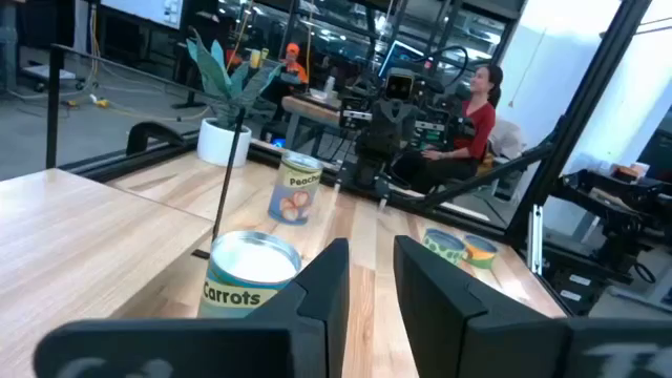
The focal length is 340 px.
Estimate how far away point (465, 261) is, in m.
0.604
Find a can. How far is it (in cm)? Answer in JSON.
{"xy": [299, 172], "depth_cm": 50.0}
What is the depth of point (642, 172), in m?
3.061
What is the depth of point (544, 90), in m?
3.643
